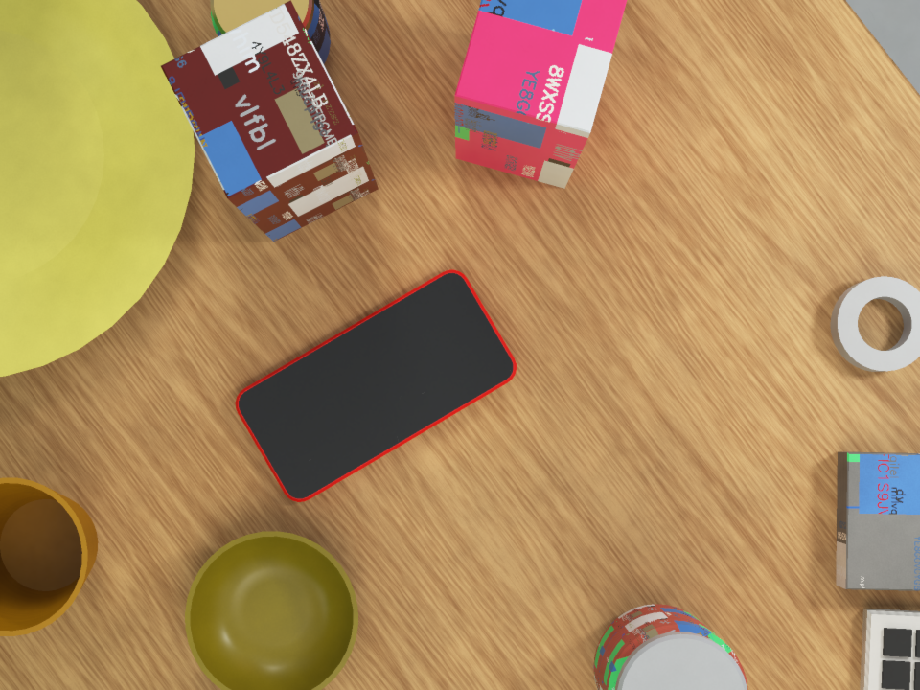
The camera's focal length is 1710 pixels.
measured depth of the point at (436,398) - 101 cm
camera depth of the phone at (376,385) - 101 cm
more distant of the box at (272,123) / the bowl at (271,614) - the bowl
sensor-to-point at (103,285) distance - 101 cm
